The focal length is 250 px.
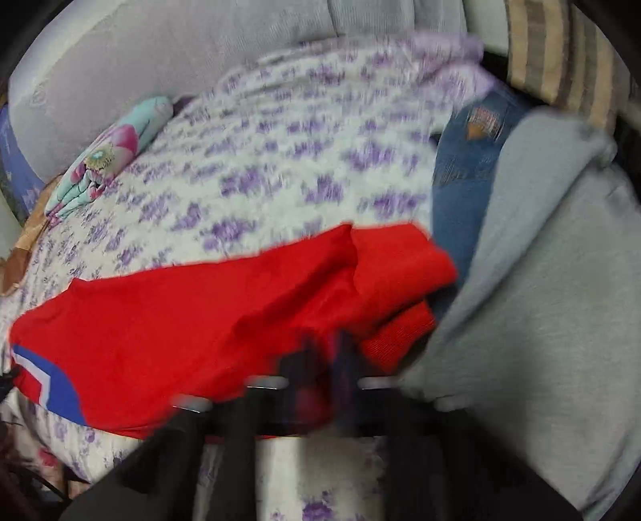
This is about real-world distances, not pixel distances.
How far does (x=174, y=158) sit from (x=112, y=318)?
1.229 ft

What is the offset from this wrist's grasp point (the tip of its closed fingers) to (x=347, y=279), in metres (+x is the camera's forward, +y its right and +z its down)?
(0.014, 0.014, -0.033)

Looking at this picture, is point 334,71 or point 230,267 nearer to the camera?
point 230,267

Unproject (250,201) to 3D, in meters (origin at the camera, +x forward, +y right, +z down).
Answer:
(0.249, -0.076, -0.076)

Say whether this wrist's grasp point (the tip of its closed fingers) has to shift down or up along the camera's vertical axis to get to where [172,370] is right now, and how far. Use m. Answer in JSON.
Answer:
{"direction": "down", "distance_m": 0.032}

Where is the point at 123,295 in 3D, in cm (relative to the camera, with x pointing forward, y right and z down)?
(19.3, -20.2, 2.4)

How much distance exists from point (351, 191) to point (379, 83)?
1.485ft

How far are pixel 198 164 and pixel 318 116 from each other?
22.4 cm

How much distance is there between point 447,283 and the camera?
0.126m

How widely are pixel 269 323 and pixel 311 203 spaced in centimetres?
13.1

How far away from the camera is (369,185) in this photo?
9.17 inches

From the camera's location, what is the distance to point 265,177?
0.273 m

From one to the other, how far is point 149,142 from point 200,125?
200mm

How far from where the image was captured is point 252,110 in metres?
0.470

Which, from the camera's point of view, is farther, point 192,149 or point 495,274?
point 192,149

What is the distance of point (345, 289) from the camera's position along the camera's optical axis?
0.457 feet

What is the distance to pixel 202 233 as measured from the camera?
0.228 meters

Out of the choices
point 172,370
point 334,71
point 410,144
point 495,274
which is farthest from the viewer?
point 334,71

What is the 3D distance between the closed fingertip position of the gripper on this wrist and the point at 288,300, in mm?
33

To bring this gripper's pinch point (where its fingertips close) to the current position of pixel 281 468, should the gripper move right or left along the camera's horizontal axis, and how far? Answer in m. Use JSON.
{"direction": "left", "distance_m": 0.024}

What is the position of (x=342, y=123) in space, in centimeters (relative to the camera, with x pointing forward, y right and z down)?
(33.9, 3.3, -23.7)

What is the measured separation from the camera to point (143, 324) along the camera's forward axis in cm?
17.2

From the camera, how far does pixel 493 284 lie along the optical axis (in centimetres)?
10.6

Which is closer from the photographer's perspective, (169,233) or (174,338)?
(174,338)

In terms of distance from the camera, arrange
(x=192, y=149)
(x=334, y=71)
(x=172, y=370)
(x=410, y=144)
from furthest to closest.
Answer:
(x=334, y=71), (x=192, y=149), (x=410, y=144), (x=172, y=370)

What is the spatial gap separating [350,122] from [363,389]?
0.383 meters

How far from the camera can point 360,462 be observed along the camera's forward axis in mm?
101
